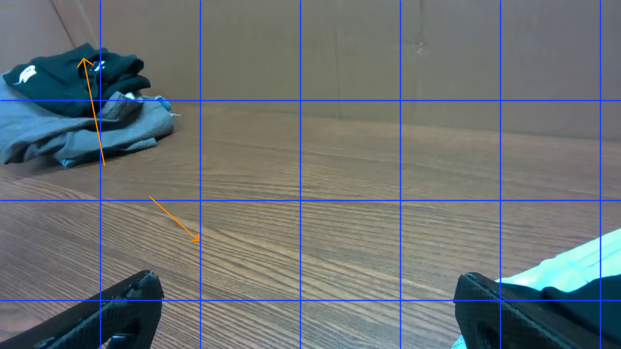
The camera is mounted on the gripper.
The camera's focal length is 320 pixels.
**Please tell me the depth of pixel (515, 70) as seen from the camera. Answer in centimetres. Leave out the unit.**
48.6

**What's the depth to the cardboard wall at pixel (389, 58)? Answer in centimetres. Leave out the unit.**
55.3

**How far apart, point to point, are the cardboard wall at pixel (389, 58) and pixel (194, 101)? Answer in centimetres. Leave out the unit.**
49.7

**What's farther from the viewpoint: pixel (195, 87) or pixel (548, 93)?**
pixel (195, 87)

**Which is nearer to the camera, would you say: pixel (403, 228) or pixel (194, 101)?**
pixel (403, 228)

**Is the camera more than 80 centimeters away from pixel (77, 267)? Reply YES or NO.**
NO.

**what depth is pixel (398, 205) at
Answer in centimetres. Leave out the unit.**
39.3

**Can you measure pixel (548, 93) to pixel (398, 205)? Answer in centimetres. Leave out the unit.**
32.1

